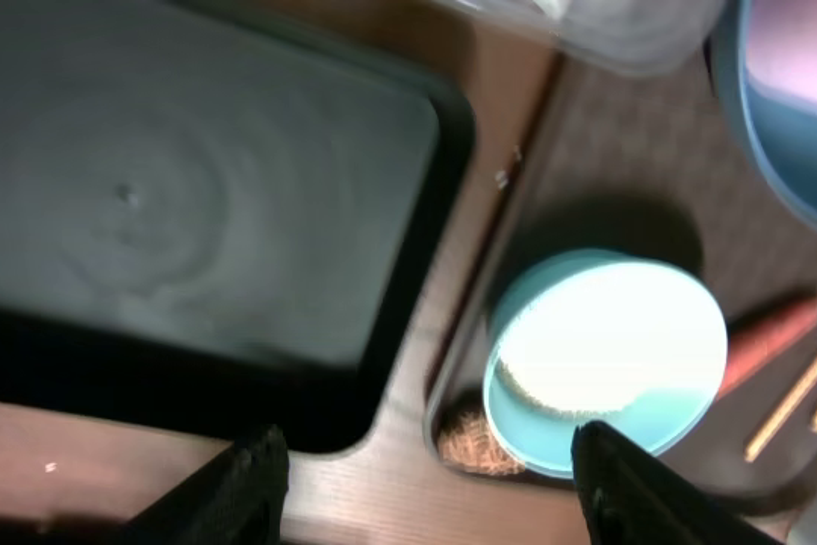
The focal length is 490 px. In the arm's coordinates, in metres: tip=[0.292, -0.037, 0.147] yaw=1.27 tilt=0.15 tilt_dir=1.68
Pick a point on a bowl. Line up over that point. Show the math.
Bowl: at (651, 309)
Where the gripper would land: (386, 219)
Offset right in the image ≈ 0.138 m
Offset up in the image ≈ -0.048 m
Image right, in the arm's axes = (cos(yaw), sin(yaw)) = (cos(1.27), sin(1.27)) = (0.296, 0.955)
Image up, in the arm's axes = (-sin(yaw), cos(yaw)) = (-0.955, 0.296)
Move = offset right * image right + offset up * image up = 0.138 * (0.296, 0.955) + (-0.048) * (-0.955, 0.296) = (0.087, 0.118) m
Target = tip + move = (0.292, -0.037) + (0.087, 0.118) = (0.379, 0.081) m
Length of the move = sqrt(0.087^2 + 0.118^2) = 0.147 m
Lined up to begin with (within 0.02 m)? 0.147 >= 0.02, so no
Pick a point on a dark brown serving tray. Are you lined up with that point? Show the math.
Dark brown serving tray: at (637, 183)
Where the gripper would land: (386, 219)
Offset right in the image ≈ 0.126 m
Offset up in the image ≈ 0.015 m
Image right, in the arm's axes = (cos(yaw), sin(yaw)) = (cos(1.27), sin(1.27)) = (0.296, 0.955)
Image up, in the arm's axes = (-sin(yaw), cos(yaw)) = (-0.955, 0.296)
Move = offset right * image right + offset up * image up = 0.126 * (0.296, 0.955) + 0.015 * (-0.955, 0.296) = (0.023, 0.125) m
Target = tip + move = (0.292, -0.037) + (0.023, 0.125) = (0.315, 0.088) m
Length of the move = sqrt(0.023^2 + 0.125^2) = 0.127 m
Lined up (within 0.02 m)? 0.127 >= 0.02, so no
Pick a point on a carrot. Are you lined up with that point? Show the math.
Carrot: at (758, 342)
Where the gripper would land: (386, 219)
Offset right in the image ≈ 0.207 m
Offset up in the image ≈ -0.073 m
Image right, in the arm's axes = (cos(yaw), sin(yaw)) = (cos(1.27), sin(1.27)) = (0.296, 0.955)
Image up, in the arm's axes = (-sin(yaw), cos(yaw)) = (-0.955, 0.296)
Move = offset right * image right + offset up * image up = 0.207 * (0.296, 0.955) + (-0.073) * (-0.955, 0.296) = (0.131, 0.176) m
Target = tip + move = (0.292, -0.037) + (0.131, 0.176) = (0.423, 0.139) m
Length of the move = sqrt(0.131^2 + 0.176^2) = 0.219 m
Lined up (within 0.02 m)? 0.219 >= 0.02, so no
